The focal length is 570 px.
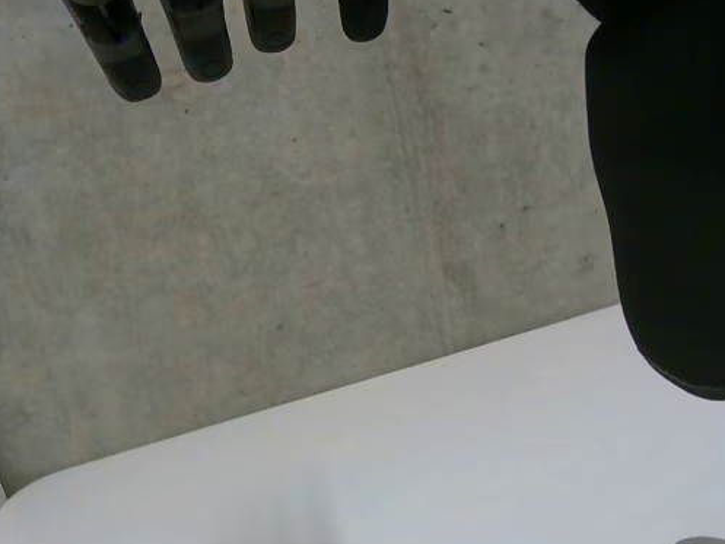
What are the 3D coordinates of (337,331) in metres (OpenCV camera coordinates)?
(-0.031, 0.076, 0.733)

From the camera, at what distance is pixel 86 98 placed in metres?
0.623

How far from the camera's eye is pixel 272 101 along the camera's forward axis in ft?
2.154

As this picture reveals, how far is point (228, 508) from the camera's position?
0.587 m

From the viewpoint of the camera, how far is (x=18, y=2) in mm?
593

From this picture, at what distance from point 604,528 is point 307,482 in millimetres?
289

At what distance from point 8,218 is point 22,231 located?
0.020 meters

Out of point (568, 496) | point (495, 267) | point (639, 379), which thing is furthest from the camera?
point (495, 267)

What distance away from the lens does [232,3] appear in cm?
62.2

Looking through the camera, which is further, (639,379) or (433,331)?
(433,331)

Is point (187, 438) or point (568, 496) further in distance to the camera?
point (187, 438)

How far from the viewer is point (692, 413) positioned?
0.564 meters

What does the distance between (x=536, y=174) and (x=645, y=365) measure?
270mm

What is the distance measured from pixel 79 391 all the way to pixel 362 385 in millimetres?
339

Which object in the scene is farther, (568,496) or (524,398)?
(524,398)

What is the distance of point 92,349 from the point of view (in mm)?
685

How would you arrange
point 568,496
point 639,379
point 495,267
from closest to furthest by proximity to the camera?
point 568,496, point 639,379, point 495,267

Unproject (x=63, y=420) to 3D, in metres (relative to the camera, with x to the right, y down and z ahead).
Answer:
(-0.356, 0.177, 0.698)

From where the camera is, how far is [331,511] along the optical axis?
55.6cm

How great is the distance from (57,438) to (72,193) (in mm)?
296

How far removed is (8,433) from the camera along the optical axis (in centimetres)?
69.1

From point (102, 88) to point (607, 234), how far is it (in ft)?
2.142

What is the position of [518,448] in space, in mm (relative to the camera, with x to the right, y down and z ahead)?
(157, 177, 573)
